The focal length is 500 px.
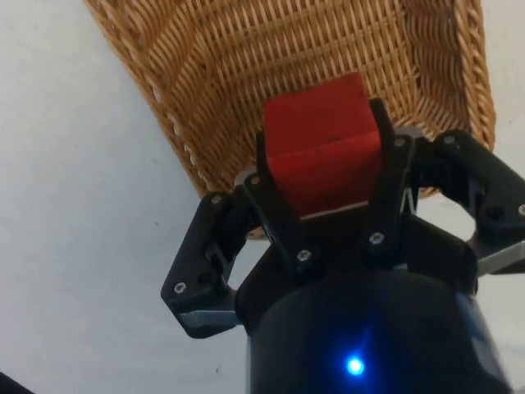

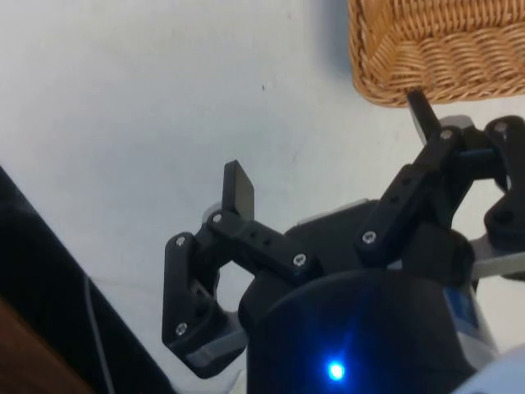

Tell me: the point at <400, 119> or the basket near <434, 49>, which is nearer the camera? The basket near <434, 49> is in front.
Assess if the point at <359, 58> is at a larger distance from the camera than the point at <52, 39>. Nope
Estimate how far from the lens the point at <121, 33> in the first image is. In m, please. The camera is 0.264m from the point at <121, 33> in the first image.
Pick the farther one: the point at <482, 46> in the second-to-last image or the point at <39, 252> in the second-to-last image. The point at <39, 252> in the second-to-last image sits farther back.
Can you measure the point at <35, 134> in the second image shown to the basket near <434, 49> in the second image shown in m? Just about 0.379m.
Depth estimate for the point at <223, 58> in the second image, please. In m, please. Roughly 0.429m.
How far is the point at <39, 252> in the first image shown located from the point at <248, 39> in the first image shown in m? approx 0.285m
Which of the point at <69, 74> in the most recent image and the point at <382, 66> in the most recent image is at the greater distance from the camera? The point at <69, 74> in the most recent image is the farther one.
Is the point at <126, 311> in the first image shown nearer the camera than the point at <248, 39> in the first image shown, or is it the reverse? The point at <248, 39> in the first image shown is nearer.
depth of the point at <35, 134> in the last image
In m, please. I'd estimate 0.500m.
